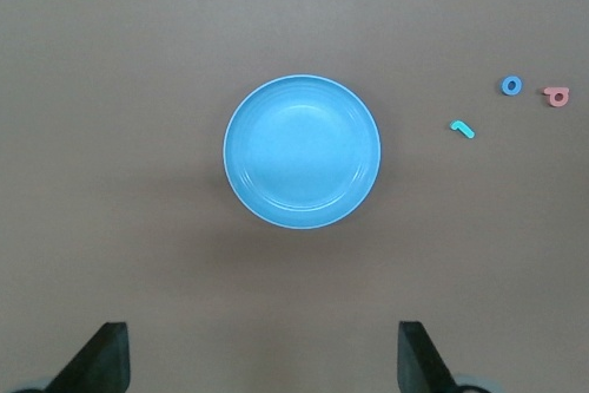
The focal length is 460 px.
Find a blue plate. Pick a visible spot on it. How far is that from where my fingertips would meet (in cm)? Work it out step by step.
Where the fingertips would meet: pixel (264, 331), depth ≈ 16.4 cm
Blue plate: pixel (303, 151), depth ≈ 59.2 cm
Ahead = object depth − fingertip depth = 59.2 − 16.4 = 42.8 cm
Right of the fingertips ≈ 2.3 cm
Down from the fingertips ≈ -7.1 cm
Straight-line distance = √(ahead² + right² + down²) = √(42.8² + 2.3² + (-7.1)²) = 43.4 cm
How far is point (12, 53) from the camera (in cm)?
56.8
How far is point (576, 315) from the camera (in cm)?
65.1
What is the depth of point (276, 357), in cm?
65.7
